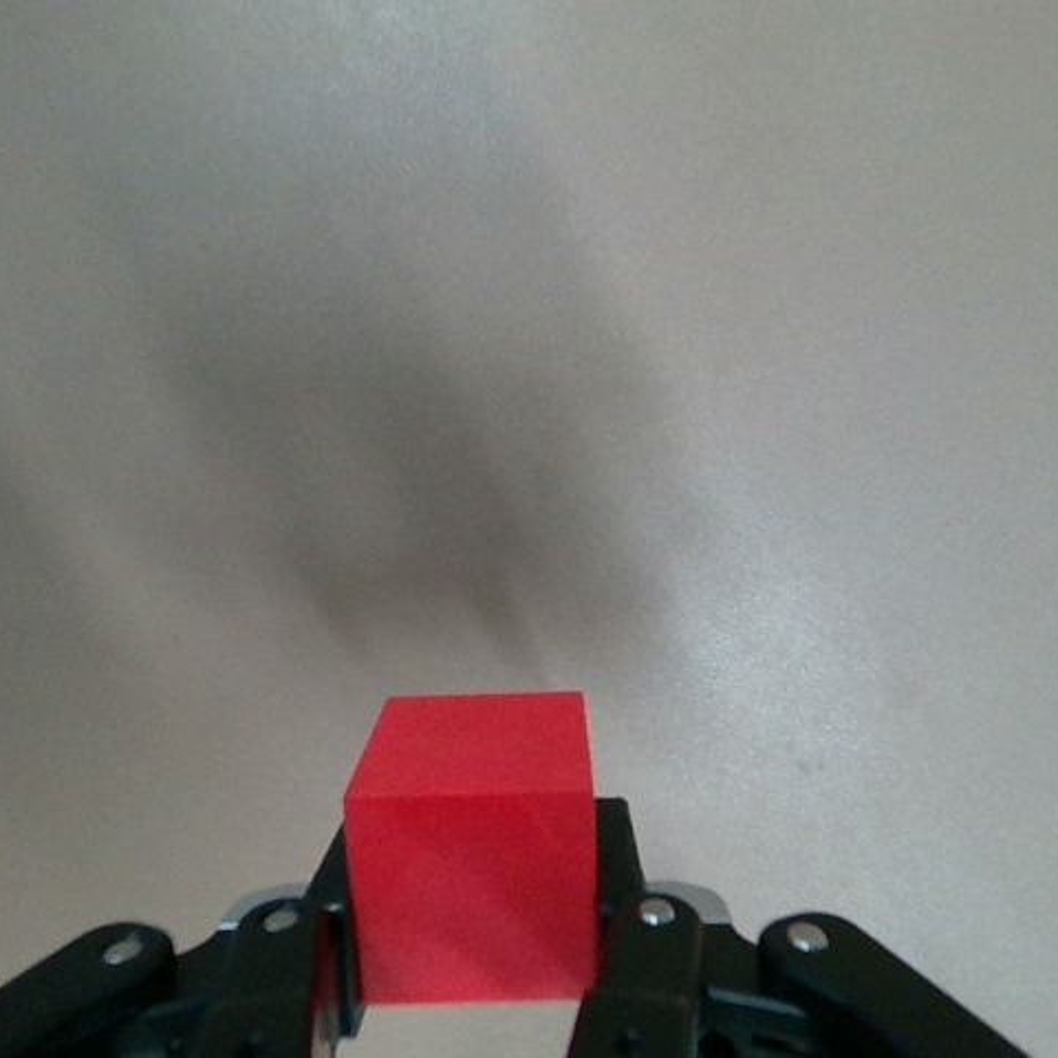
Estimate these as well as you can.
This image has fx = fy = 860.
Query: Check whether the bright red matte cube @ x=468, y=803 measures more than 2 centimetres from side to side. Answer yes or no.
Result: yes
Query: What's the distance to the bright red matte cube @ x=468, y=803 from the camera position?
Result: Around 118 millimetres.
